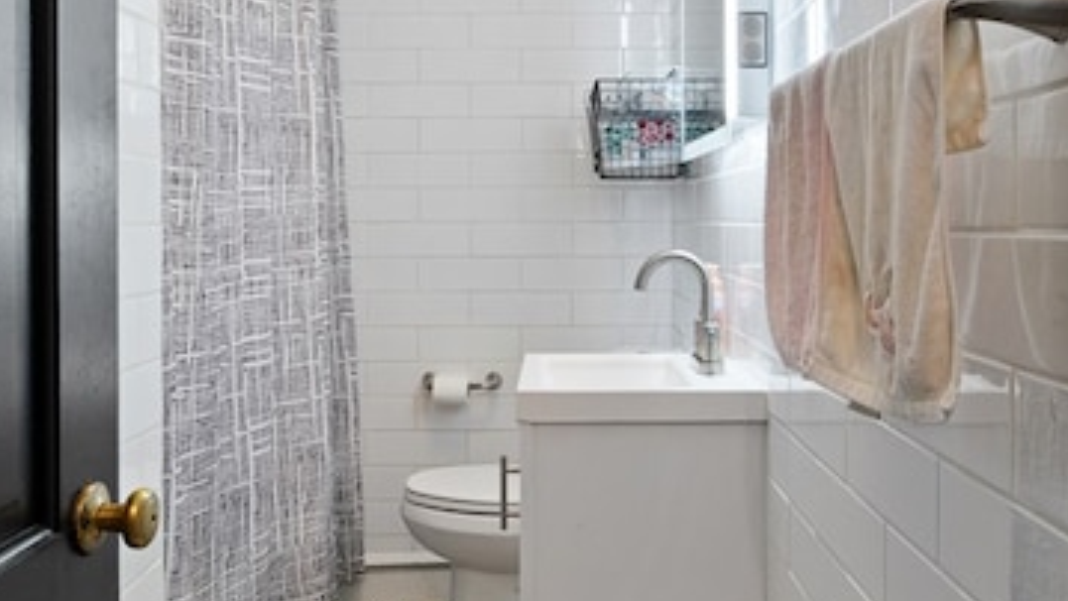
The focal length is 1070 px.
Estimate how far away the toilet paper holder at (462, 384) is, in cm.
314.6
